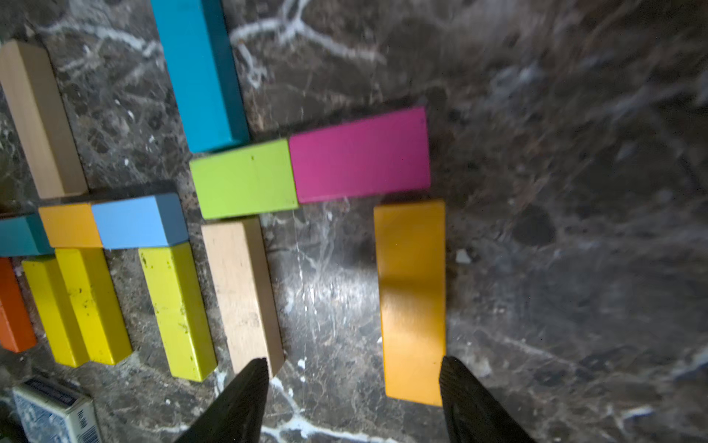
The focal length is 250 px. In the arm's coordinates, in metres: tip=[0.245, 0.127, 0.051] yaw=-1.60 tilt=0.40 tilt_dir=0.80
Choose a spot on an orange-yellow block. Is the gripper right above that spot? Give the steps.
Orange-yellow block: pixel (411, 299)
Where the gripper would land: (375, 312)
Error right in the picture ≈ 0.019 m
Error up in the picture ≈ 0.018 m
Picture right, in the arm's axes = (cos(yaw), sin(yaw)) = (cos(-1.60), sin(-1.60)) = (-0.029, -1.000)
Picture up, in the arm's axes = (-sin(yaw), cos(yaw)) = (1.000, -0.029)
Move = error right × picture right + error up × picture up = 0.019 × (-0.029, -1.000) + 0.018 × (1.000, -0.029) = (0.017, -0.020) m
Target = tip + move = (0.245, 0.127) + (0.017, -0.020) = (0.262, 0.107) m
Length of the move = √(0.017² + (-0.020)²) = 0.026 m
Lined up (within 0.02 m)? 0.026 ≥ 0.02, so no
